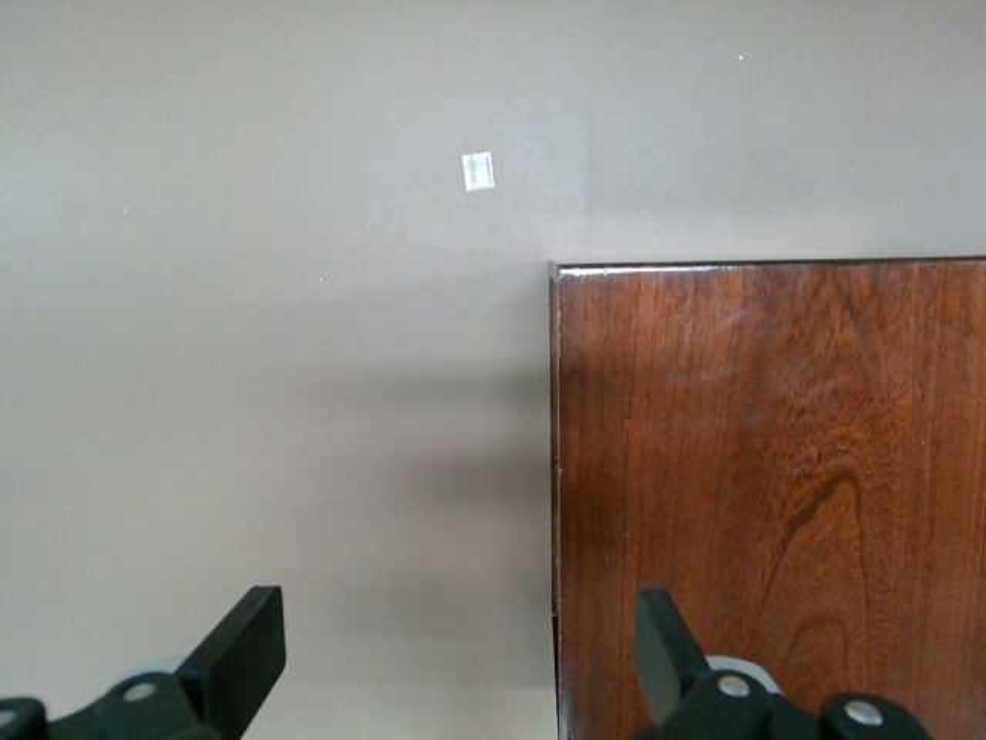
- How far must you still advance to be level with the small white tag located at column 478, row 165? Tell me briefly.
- Roughly 14.0 in ahead of the tips.
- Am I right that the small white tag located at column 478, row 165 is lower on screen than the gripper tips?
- No.
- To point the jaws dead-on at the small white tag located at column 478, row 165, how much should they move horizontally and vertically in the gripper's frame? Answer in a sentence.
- It's 0.3 in left and 8.2 in up.
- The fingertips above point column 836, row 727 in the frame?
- Yes.
